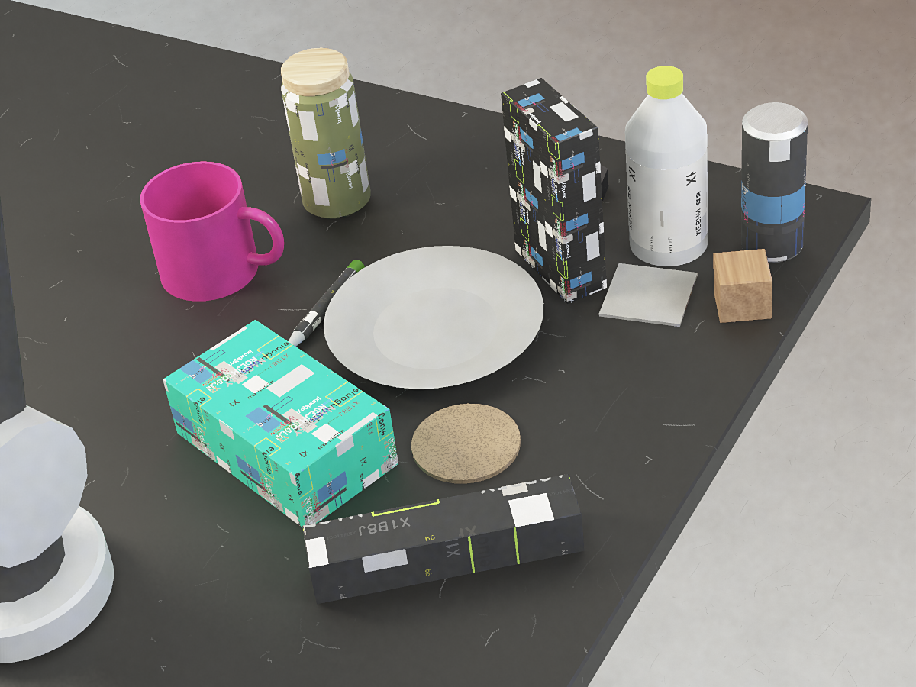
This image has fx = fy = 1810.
Prompt: Report the depth value at the tile @ 648,295.
Response: Its depth is about 5.0 ft.

Prompt: As seen in the photo, which lies farther from the camera: the box @ 555,188 or point 381,53?
Response: Point 381,53 is further.

Prompt: How far does the coaster @ 466,443 lie from the point of view of this shot?
Response: About 4.6 ft.

Prompt: is the camera less than 2 ft away from point 341,91
Response: No.

Prompt: Depth of the marker @ 322,305 from the viewer?
Response: The depth is 5.1 ft.

Prompt: At what distance from the camera does point 578,282 appear?
Response: 5.0 ft from the camera.

Prompt: Q: distance between the box @ 555,188 and the marker @ 322,305?
Response: Close to 0.8 ft.

